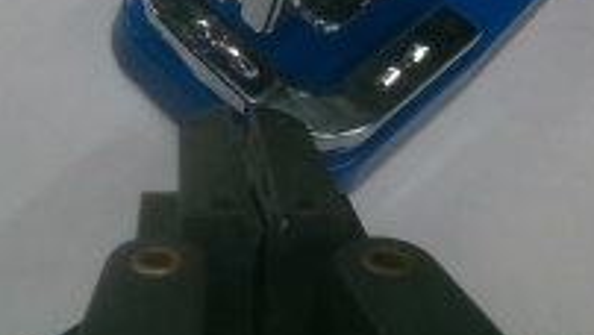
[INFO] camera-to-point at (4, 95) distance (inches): 4.4
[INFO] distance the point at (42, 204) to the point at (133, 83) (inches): 1.2
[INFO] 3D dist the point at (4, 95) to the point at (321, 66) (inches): 2.3
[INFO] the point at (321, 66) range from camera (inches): 4.4
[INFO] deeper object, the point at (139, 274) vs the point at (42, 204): point at (42, 204)
